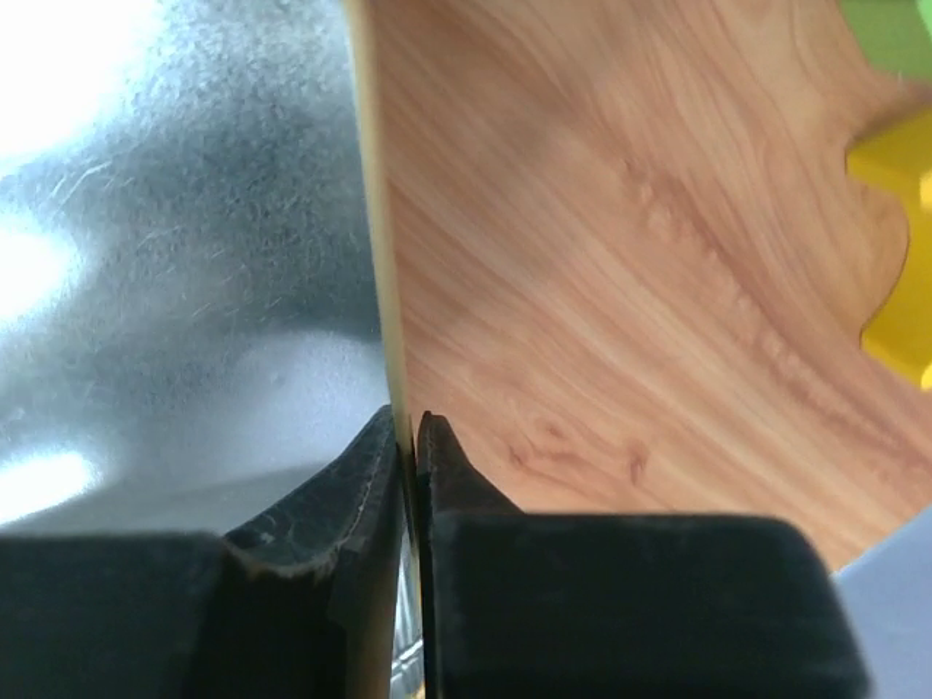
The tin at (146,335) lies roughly 71 mm from the fingertips.
